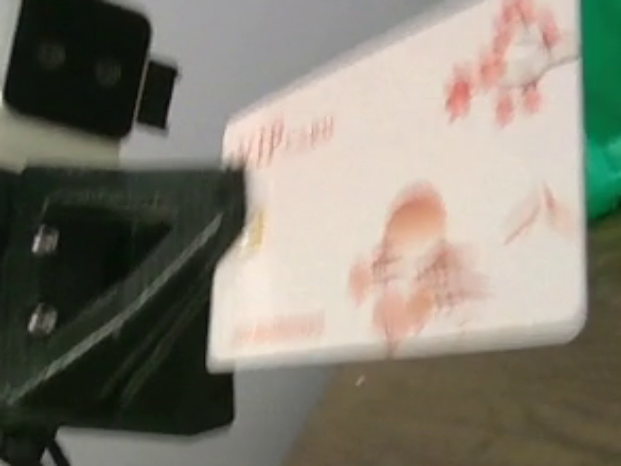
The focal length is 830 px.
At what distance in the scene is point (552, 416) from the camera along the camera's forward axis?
0.449m

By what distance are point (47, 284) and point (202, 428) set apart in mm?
63

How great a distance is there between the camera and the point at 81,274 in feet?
0.685

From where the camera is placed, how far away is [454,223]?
126 mm

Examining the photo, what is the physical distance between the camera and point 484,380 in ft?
1.708

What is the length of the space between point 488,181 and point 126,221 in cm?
10.6

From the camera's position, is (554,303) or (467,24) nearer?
(554,303)

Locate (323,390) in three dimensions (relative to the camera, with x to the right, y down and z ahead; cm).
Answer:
(1.1, 14.8, 76.9)

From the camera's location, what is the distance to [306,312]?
14.8 centimetres

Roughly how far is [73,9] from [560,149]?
6.74 inches

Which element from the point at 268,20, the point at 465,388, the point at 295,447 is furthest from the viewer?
the point at 268,20

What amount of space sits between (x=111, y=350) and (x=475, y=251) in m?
0.099

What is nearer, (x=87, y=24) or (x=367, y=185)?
(x=367, y=185)

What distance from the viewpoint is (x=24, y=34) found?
0.233 metres

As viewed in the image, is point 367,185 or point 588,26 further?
point 588,26

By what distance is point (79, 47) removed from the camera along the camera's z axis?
0.244 m

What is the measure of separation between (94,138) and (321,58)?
22.83 inches

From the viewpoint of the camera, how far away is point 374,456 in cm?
56.8

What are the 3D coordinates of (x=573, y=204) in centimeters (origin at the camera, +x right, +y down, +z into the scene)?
(3.4, -0.3, 11.2)

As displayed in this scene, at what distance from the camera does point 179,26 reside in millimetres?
752

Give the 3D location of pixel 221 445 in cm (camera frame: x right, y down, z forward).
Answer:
(-7.9, 19.0, 72.1)

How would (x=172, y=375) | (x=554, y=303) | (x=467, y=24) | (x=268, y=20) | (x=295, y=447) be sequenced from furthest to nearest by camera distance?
(x=268, y=20)
(x=295, y=447)
(x=172, y=375)
(x=467, y=24)
(x=554, y=303)

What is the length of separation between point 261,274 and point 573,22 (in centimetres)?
7.2
